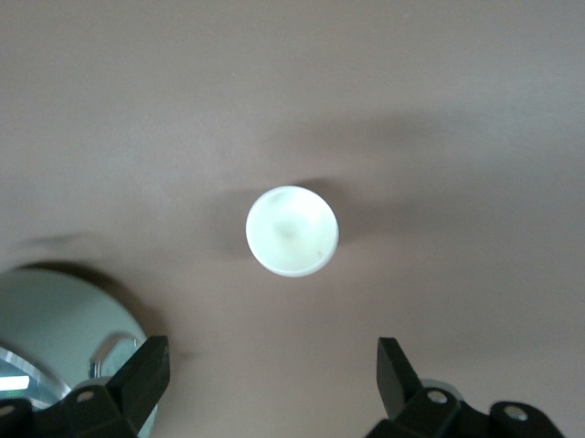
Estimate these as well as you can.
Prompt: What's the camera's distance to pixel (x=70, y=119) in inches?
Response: 14.1

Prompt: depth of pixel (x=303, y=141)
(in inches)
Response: 14.3

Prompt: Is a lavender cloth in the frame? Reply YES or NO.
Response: NO

